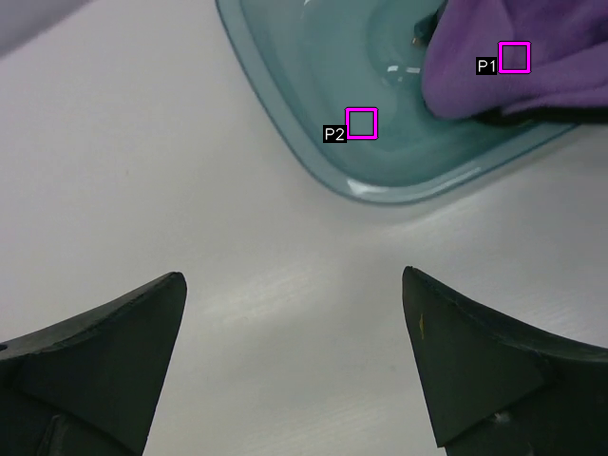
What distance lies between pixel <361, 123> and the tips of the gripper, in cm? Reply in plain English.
From the end effector fingertips to pixel <361, 123> it is 20.9 centimeters.

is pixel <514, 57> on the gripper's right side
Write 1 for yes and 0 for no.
1

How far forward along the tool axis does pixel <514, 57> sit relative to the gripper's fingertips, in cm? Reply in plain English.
In the pointing direction, the distance still to close between the jaws and pixel <514, 57> is 16.1 centimeters.

